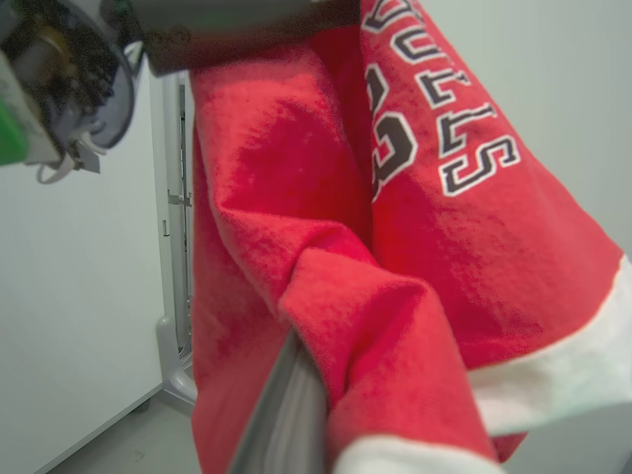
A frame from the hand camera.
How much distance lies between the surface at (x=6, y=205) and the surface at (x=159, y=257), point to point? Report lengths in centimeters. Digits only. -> 28.5
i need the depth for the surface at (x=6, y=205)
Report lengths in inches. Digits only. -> 17.6
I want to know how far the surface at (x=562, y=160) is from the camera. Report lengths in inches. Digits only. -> 18.5
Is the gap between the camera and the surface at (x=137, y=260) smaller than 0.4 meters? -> no
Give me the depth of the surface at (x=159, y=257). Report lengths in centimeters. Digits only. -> 70.0
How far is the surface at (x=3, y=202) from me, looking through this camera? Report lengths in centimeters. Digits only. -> 44.3
